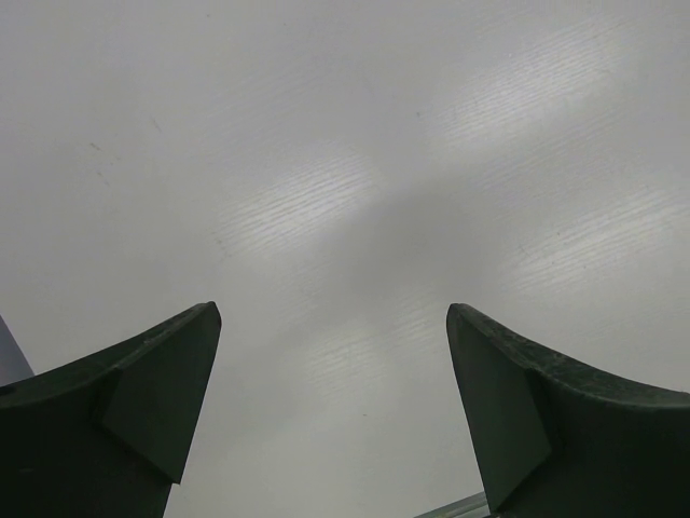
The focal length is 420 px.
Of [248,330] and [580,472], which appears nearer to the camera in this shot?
[580,472]

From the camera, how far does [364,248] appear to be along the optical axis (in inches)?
13.42

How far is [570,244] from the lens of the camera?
1.092ft

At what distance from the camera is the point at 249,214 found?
1.121 feet

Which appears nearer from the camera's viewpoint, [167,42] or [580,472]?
[580,472]

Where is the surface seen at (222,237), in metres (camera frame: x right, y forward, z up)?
(-0.103, 0.345, 0.022)

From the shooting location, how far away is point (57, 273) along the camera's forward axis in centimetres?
35.8

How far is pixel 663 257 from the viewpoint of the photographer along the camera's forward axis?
331mm

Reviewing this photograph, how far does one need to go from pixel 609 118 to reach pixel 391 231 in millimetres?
186

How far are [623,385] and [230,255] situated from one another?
0.310 metres

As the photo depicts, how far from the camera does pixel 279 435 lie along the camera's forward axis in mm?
367

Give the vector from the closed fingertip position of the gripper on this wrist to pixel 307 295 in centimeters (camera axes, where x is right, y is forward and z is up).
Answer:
(-2.7, 19.9, -0.9)

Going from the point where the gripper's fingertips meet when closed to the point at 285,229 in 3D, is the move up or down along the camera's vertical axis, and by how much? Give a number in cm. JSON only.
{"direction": "up", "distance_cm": 4.5}

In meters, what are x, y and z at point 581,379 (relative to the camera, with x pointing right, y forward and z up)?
(0.044, 0.079, -0.022)

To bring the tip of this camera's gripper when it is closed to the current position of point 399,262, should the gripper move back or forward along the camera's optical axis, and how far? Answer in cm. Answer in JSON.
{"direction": "forward", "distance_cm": 19.2}

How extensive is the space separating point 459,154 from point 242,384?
0.262m

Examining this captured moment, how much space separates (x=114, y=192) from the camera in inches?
13.59

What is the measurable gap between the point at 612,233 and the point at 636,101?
0.100 meters

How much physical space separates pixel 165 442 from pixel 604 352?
0.351m

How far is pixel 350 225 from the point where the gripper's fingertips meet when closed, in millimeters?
196

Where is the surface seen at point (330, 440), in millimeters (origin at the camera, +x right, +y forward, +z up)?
(-15, 365, -153)

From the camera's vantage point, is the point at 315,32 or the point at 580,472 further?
the point at 315,32

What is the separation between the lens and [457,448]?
361 mm

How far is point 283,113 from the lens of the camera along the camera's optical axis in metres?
0.329
